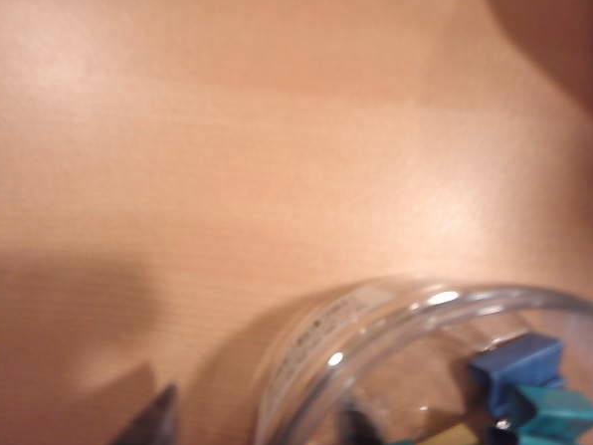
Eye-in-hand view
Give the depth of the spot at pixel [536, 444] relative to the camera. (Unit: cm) 12.1 cm
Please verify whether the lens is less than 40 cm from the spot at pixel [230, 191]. yes
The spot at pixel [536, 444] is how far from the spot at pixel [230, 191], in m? 0.116 m
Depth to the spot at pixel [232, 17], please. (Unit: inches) 6.3 in
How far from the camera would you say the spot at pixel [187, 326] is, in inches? 5.7 in
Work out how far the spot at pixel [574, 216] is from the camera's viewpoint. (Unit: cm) 15.5 cm
